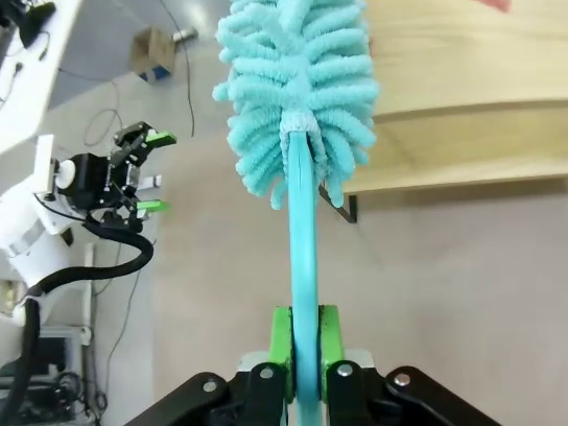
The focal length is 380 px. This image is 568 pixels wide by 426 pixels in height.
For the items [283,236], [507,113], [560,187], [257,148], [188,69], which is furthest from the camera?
[188,69]

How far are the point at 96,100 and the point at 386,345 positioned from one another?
2.523 meters

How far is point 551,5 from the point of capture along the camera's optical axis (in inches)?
8.12

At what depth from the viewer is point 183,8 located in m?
2.271

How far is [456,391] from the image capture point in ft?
1.536

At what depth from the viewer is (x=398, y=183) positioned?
422 millimetres

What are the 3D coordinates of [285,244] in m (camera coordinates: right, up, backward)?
(0.003, -0.054, -0.643)

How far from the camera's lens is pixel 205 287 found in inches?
27.46

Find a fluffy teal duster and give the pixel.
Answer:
[301,75]

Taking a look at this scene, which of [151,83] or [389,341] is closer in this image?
[389,341]

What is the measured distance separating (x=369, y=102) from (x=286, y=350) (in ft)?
0.313

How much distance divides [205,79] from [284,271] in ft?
5.496

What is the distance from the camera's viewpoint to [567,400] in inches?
15.18

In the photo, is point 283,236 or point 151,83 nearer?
point 283,236

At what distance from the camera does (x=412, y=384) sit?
9.6cm

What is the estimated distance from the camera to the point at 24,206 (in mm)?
506

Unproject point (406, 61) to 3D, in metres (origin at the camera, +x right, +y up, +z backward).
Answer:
(0.089, 0.111, -0.253)

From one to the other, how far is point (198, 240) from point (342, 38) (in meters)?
0.633
